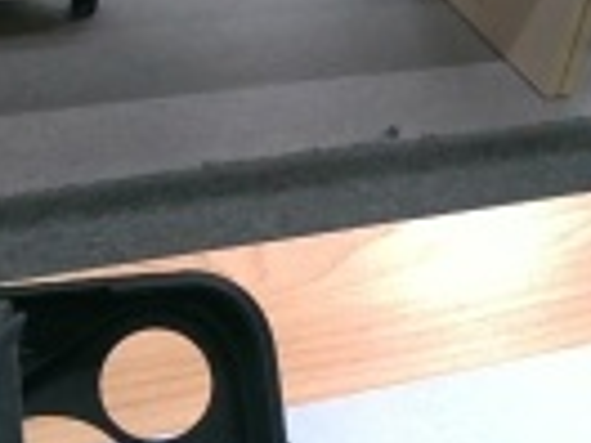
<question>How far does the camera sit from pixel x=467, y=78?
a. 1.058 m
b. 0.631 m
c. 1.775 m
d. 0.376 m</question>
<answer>c</answer>
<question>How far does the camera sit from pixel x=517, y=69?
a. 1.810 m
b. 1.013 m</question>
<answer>a</answer>
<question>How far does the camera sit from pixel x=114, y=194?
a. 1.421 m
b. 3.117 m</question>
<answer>a</answer>
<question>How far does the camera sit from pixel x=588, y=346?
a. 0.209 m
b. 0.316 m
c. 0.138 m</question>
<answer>b</answer>
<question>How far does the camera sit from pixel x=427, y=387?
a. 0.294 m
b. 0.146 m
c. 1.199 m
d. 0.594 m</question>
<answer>a</answer>
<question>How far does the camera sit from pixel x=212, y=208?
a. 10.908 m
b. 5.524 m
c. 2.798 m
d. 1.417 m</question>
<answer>d</answer>
